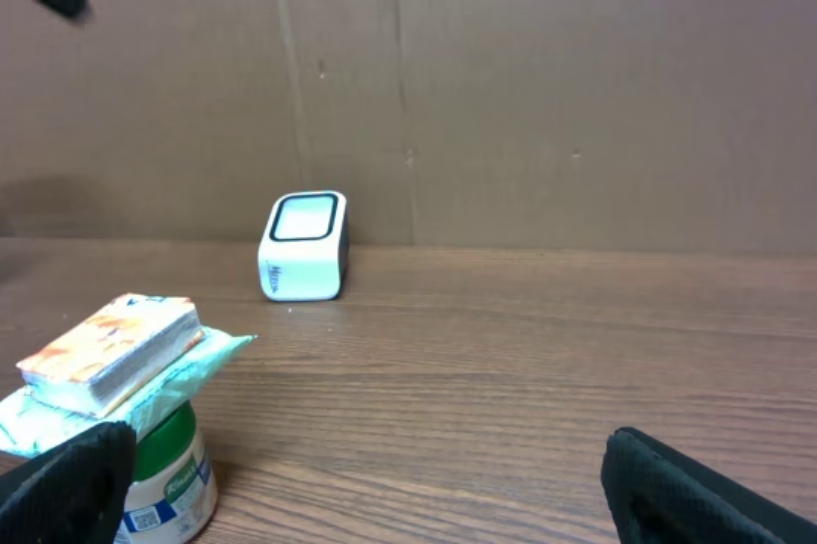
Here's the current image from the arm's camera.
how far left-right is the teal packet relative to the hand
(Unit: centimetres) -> Left 16.3cm.
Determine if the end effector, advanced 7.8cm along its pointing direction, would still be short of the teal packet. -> Yes.
